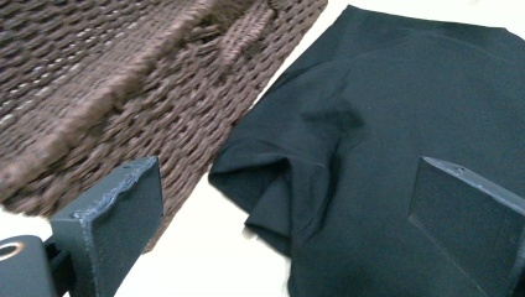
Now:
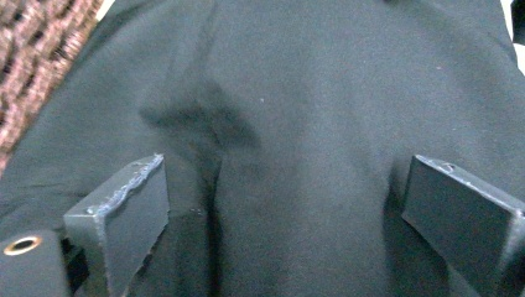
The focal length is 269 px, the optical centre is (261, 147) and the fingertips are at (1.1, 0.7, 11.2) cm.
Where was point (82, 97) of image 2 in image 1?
[272, 103]
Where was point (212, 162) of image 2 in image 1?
[336, 140]
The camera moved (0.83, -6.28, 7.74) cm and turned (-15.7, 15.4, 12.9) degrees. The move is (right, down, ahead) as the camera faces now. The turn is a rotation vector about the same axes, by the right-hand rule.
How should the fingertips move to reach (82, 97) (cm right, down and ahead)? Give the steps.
Same point in image 1: (272, 103)
Lens distortion: small
Corrected for the turn = (272, 103) rotated by (15.7, -15.4, -12.9) degrees = (176, 26)
Shift in x = 176 - 82 = 94 px
Pixels from centre = 176 - 261 = -85 px
Depth = (focal length × move right - pixels from centre × move ahead) / shift = (269 × 0.83 - (-85) × 7.74) / 94 = (223.27 - (-657.9)) / 94 = 881.17 / 94 = 9.4 cm
Right of the camera = (x - centre x) × depth / focal length = (82 - 261) × 9.4 / 269 = -6.3 cm
Down from the camera = (y - centre y) × depth / focal length = (97 - 147) × 9.4 / 269 = -1.7 cm
From the fingertips = (right, down, depth) - fingertips = (-6.3, -1.7, 9.4) - (1.1, 0.7, 11.2) = (-7.4, -2.4, -1.8) cm
Would the fingertips close on that exact spot? no
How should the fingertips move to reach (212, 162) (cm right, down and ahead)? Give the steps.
Same point in image 1: (336, 140)
Lens distortion: small
Corrected for the turn = (336, 140) rotated by (15.7, -15.4, -12.9) degrees = (252, 57)
Shift in y = 57 - 162 = -105 px
Pixels from centre = 57 - 147 = -90 px
Depth = (focal length × move down - pixels from centre × move ahead) / shift = (269 × (-6.28) - (-90) × 7.74) / (-105) = (-1689.32 - (-696.6)) / (-105) = -992.72 / (-105) = 9.5 cm
Right of the camera = (x - centre x) × depth / focal length = (212 - 261) × 9.5 / 269 = -1.7 cm
Down from the camera = (y - centre y) × depth / focal length = (162 - 147) × 9.5 / 269 = 0.5 cm
From the fingertips = (right, down, depth) - fingertips = (-1.7, 0.5, 9.5) - (1.1, 0.7, 11.2) = (-2.8, -0.2, -1.7) cm
Would the fingertips close on that exact spot? maybe
